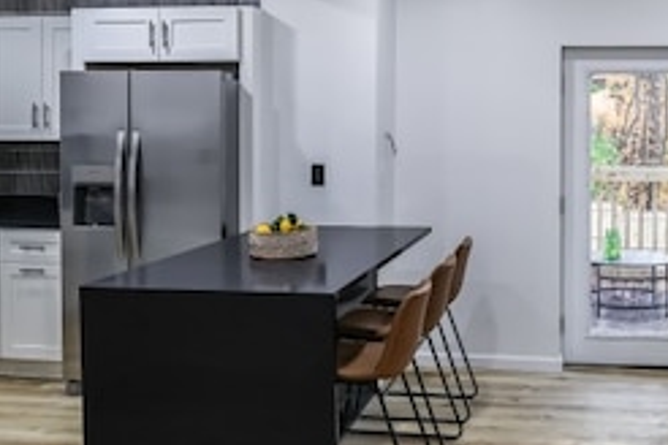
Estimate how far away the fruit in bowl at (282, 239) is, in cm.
389.2
